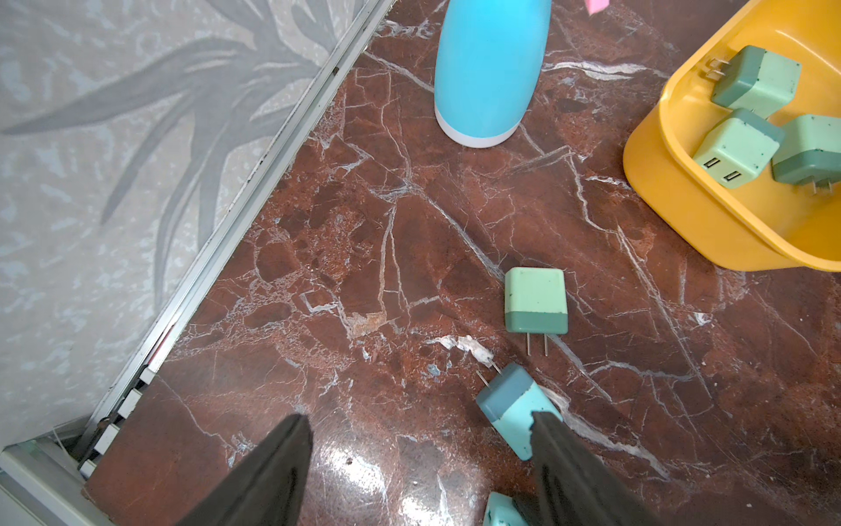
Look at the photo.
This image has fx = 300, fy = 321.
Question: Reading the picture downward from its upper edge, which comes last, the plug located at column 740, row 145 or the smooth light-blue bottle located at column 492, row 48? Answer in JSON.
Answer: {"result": "the plug"}

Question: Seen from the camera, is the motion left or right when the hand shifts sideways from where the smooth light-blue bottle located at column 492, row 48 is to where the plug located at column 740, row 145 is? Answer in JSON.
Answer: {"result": "right"}

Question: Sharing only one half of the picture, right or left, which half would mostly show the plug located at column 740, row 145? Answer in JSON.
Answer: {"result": "right"}

